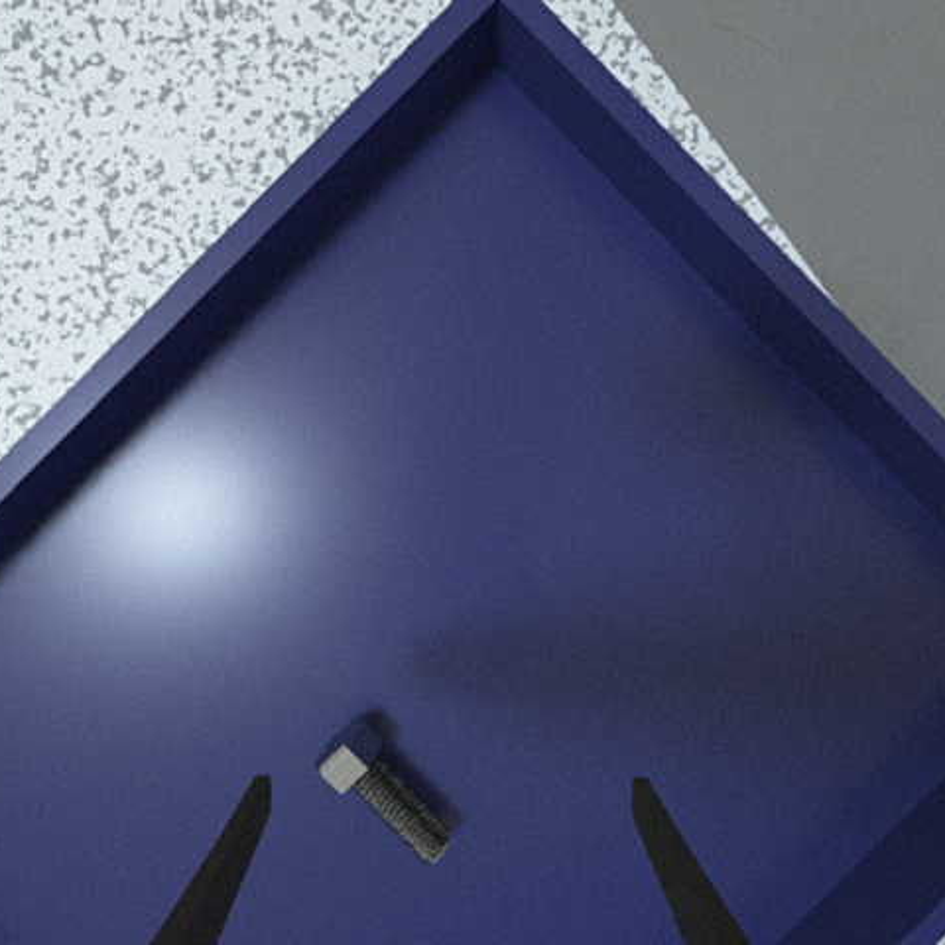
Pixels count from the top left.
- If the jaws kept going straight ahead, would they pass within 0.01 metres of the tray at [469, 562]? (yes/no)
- no
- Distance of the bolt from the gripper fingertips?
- 0.05 metres
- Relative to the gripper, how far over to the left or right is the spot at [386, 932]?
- left by 0.02 metres
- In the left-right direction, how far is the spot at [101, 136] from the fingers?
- left by 0.09 metres
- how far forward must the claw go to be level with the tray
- 0.06 metres
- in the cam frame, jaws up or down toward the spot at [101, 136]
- up
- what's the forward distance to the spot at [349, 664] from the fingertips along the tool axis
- 0.06 metres
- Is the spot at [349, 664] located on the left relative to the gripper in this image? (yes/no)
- yes
